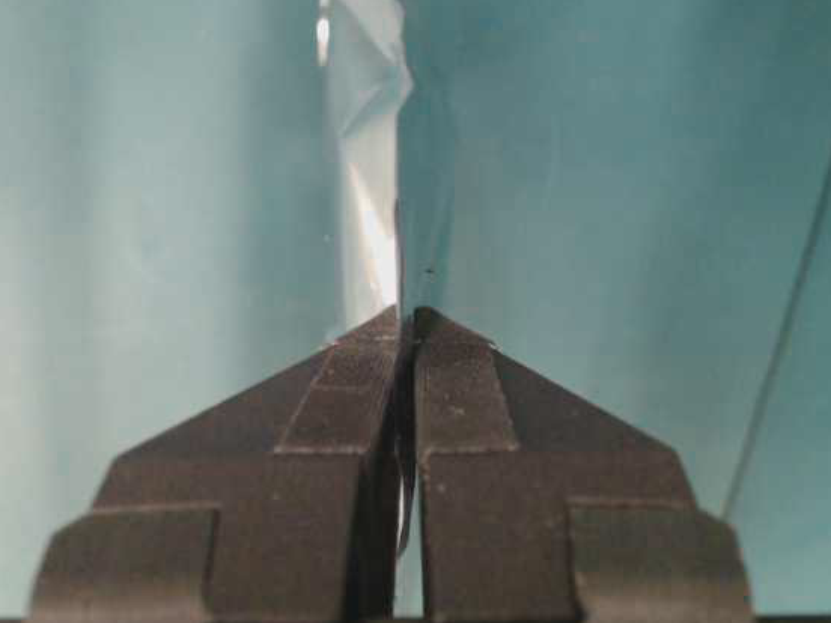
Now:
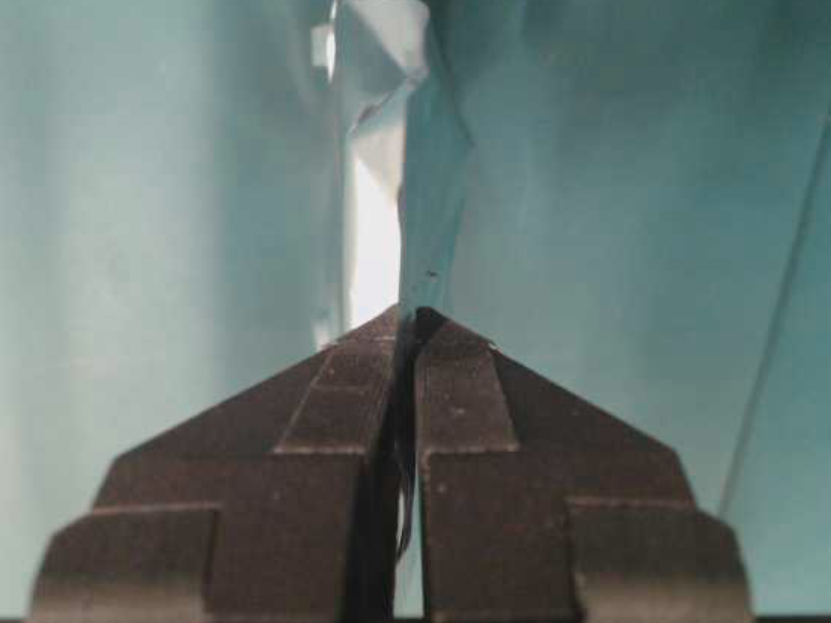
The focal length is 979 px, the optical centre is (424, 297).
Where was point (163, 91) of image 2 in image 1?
[199, 68]
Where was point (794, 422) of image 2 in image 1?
[801, 416]
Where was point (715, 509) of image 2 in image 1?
[719, 505]
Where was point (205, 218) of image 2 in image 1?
[234, 196]
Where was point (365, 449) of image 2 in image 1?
on the gripper
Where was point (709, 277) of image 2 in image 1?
[723, 268]
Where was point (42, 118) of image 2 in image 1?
[80, 91]
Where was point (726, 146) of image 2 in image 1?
[743, 139]
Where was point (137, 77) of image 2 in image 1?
[175, 53]
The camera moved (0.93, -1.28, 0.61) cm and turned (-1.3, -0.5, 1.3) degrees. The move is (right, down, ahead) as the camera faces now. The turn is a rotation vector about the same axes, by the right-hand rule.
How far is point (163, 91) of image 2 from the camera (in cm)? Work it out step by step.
In image 1: (199, 68)
Lens distortion: small
Corrected for the turn = (199, 68) rotated by (1.3, 0.5, -1.3) degrees = (201, 50)
Shift in y = 50 − 91 = -41 px
Pixels from centre = 50 − 297 = -247 px
Depth = (focal length × move down − pixels from centre × move ahead) ÷ shift = (979 × (-1.28) − (-247) × 0.61) ÷ (-41) = (-1253.12 − (-150.67)) ÷ (-41) = -1102.45 ÷ (-41) = 26.9 cm
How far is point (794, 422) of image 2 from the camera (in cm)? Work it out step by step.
In image 1: (801, 416)
Lens distortion: small
Corrected for the turn = (801, 416) rotated by (1.3, 0.5, -1.3) degrees = (812, 385)
Shift in y = 385 − 422 = -37 px
Pixels from centre = 385 − 297 = 88 px
Depth = (focal length × move down − pixels from centre × move ahead) ÷ shift = (979 × (-1.28) − 88 × 0.61) ÷ (-37) = (-1253.12 − 53.68) ÷ (-37) = -1306.8 ÷ (-37) = 35.3 cm
